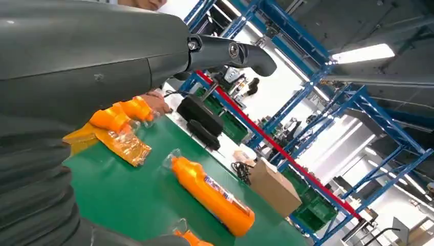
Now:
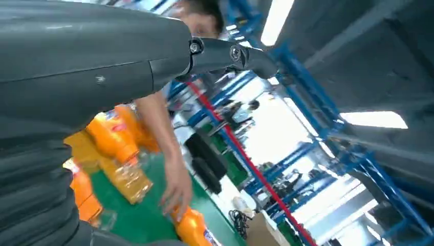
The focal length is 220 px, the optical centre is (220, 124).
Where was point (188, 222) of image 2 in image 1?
[188, 172]
